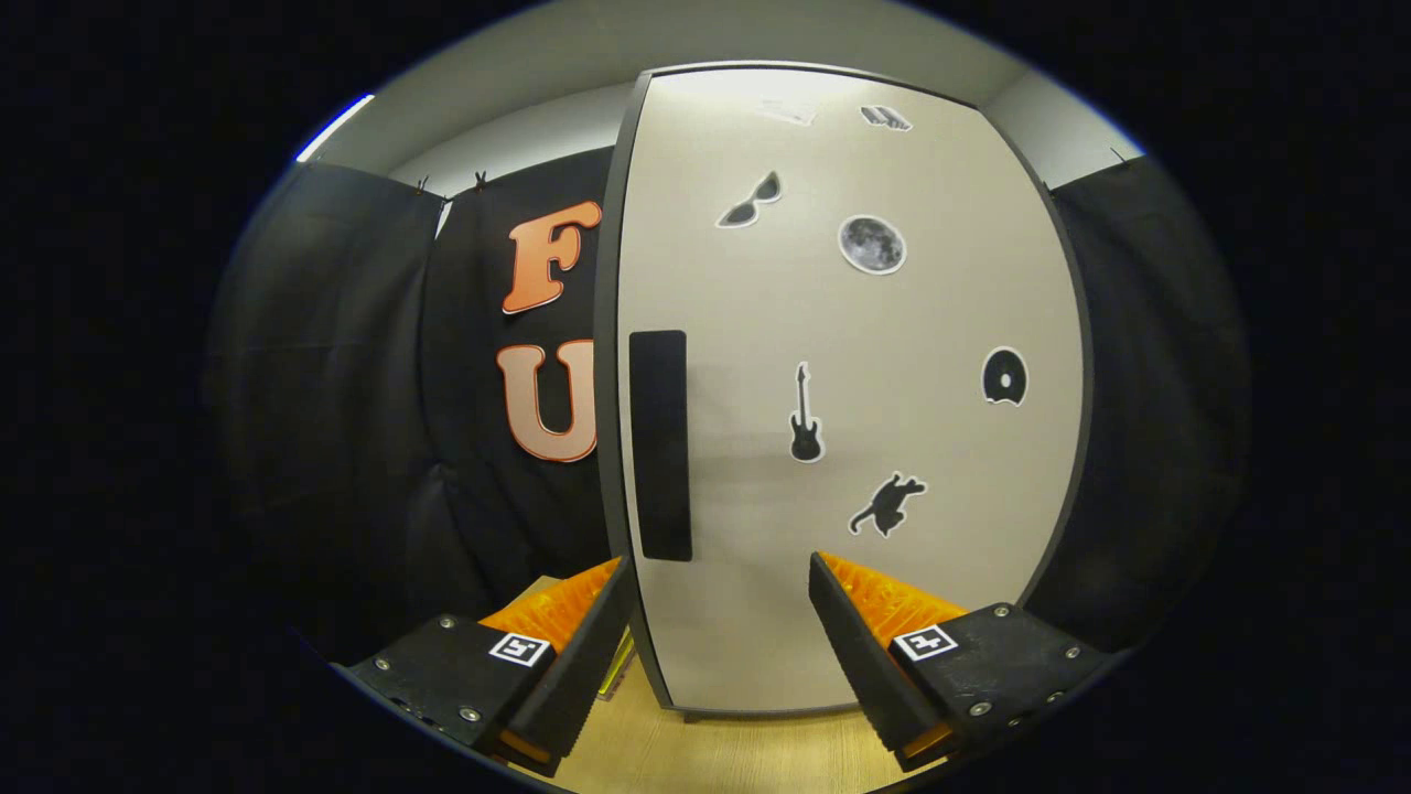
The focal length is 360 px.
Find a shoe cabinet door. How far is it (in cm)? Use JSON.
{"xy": [849, 386], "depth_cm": 19.1}
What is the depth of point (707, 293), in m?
0.19
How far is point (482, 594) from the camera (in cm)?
70.4
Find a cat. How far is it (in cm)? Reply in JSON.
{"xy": [887, 504], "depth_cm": 19.7}
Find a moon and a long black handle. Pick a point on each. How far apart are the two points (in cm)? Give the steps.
Moon: pixel (872, 243), depth ≈ 17.7 cm
Long black handle: pixel (659, 444), depth ≈ 17.2 cm
Offset across the image ≈ 17.8 cm
Depth offset = 17.7 − 17.2 = 0.5 cm
Straight-line distance = √(offset across the image² + depth offset²) = √(17.8² + 0.5²) = 17.8 cm
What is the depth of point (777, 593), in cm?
21.3
